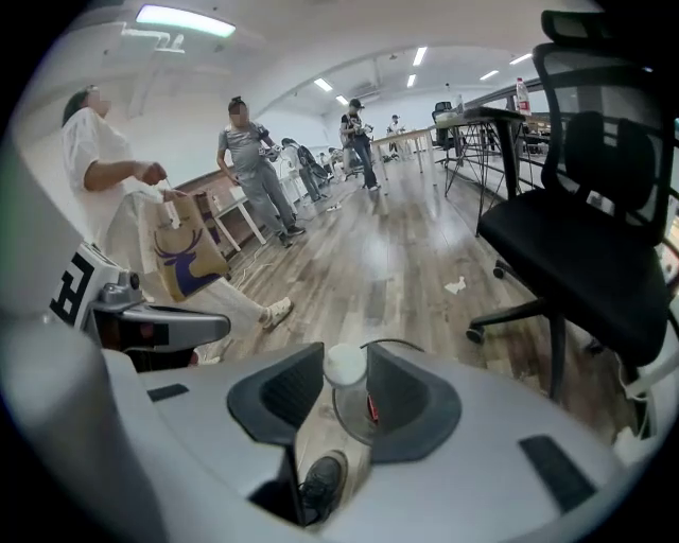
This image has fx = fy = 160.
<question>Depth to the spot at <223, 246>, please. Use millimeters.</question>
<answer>Roughly 2250 mm.</answer>
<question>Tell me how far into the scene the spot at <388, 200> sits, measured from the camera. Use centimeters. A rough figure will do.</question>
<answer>The depth is 189 cm.</answer>
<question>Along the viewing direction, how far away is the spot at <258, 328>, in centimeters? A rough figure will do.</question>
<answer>The spot at <258, 328> sits about 92 cm away.</answer>
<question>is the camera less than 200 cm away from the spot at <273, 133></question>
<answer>no</answer>
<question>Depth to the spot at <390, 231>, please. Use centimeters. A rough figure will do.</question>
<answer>About 128 cm.</answer>
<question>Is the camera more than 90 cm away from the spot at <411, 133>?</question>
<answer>yes</answer>
